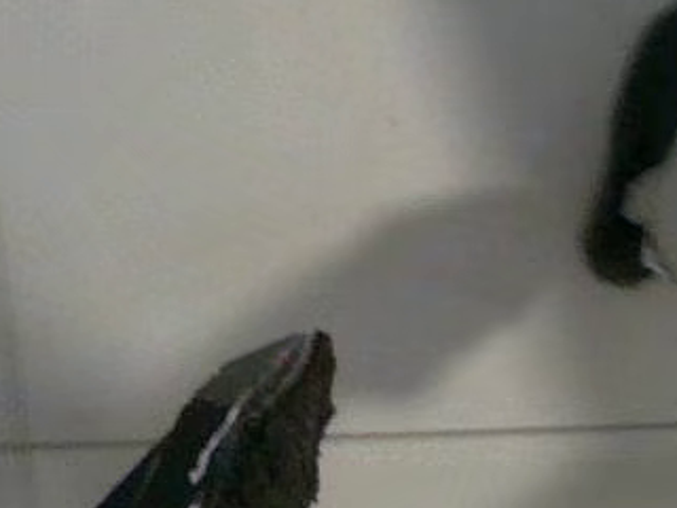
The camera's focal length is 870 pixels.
Input: How far apart are point [34, 197] and point [314, 123] in real space, point to point (mm)? Return JSON.
Output: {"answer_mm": 212}
Input: What's the camera's distance to point [30, 117] (mm)? Return JSON.
Output: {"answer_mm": 642}
Input: Tell me the distance between point [259, 168] and point [523, 375]. Answer in mm. Return JSON.
Output: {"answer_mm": 239}
Input: depth from camera for point [259, 168]
Answer in mm. Return JSON.
Output: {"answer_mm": 615}
Input: Give me the depth of point [523, 375]. Answer in mm. Return JSON.
Output: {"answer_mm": 605}
